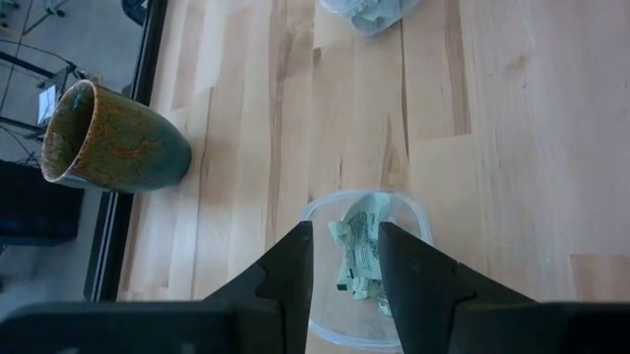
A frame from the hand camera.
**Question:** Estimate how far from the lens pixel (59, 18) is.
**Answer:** Around 328.1 centimeters

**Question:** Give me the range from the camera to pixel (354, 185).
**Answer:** Around 25.0 centimeters

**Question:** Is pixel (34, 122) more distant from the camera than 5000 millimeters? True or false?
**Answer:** False

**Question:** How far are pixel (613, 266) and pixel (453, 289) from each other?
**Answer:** Around 16.2 centimeters

